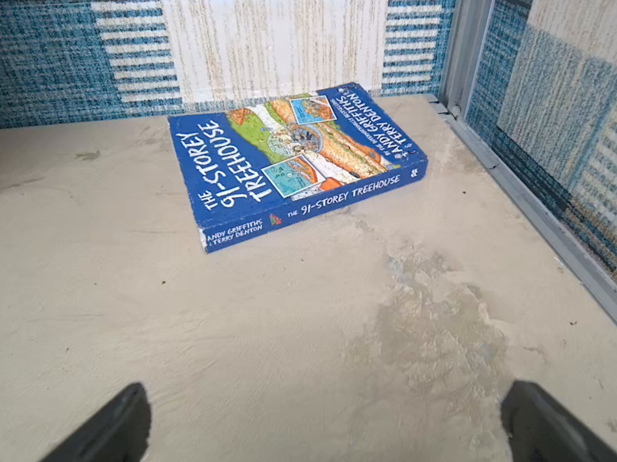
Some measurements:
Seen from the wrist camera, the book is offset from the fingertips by 5cm to the left.
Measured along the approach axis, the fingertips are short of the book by 23cm.
